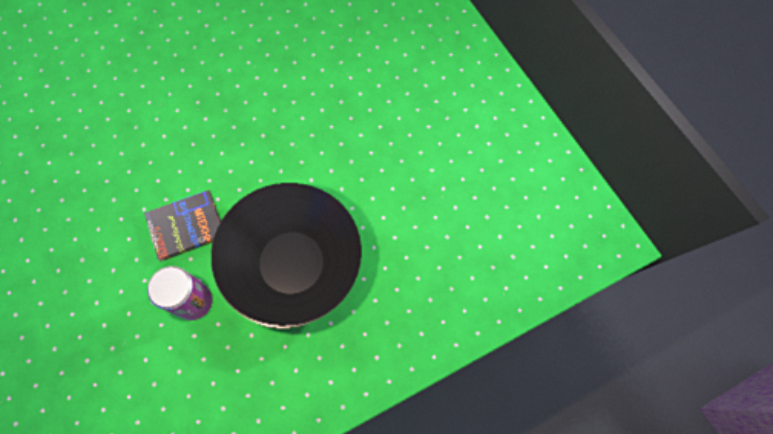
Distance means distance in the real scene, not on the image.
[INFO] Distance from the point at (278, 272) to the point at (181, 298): 18cm
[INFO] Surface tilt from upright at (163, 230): 90°
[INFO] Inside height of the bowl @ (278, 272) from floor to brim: 7cm
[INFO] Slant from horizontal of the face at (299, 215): 46°
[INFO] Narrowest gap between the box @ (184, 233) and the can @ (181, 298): 6cm
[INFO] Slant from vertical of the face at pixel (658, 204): 0°
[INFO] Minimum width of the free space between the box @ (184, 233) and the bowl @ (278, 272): 4cm
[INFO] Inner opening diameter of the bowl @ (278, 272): 24cm
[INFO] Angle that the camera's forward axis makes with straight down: 21°
